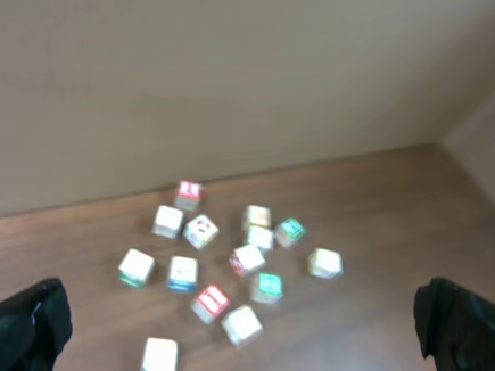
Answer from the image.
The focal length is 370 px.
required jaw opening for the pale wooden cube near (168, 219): 3.7 centimeters
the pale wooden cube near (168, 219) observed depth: 50.5 centimeters
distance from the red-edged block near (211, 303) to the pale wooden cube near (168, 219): 12.7 centimeters
